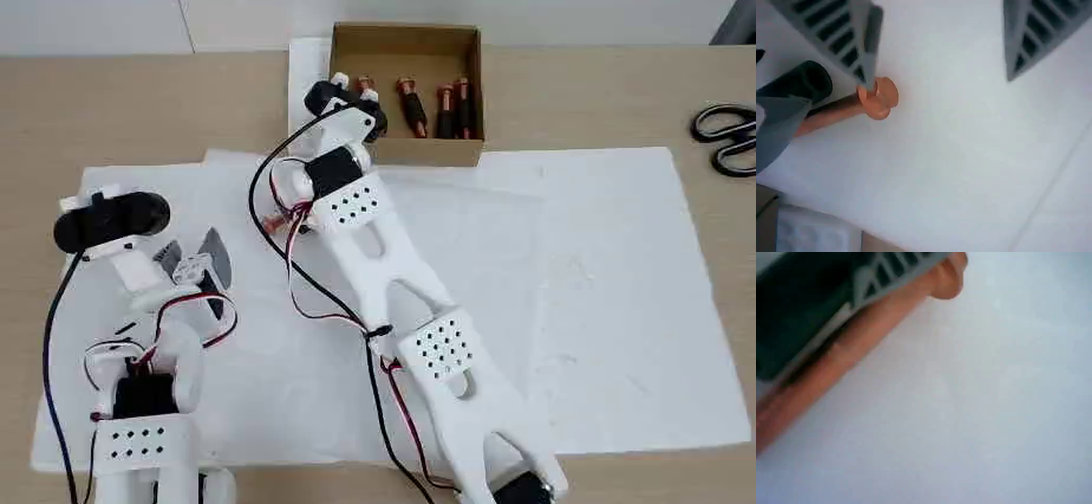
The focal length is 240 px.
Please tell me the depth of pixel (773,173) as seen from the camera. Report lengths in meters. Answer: Roughly 0.178 meters.
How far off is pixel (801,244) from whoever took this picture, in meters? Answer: Roughly 0.168 meters.
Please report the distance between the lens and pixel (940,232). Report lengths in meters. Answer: Roughly 0.187 meters.
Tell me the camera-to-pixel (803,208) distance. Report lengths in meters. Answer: Roughly 0.174 meters.
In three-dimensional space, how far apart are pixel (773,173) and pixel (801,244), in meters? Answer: Roughly 0.056 meters.
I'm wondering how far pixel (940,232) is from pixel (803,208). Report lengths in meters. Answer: Roughly 0.104 meters.
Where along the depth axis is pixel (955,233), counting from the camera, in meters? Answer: Roughly 0.189 meters.
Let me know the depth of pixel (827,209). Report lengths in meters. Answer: Roughly 0.177 meters.
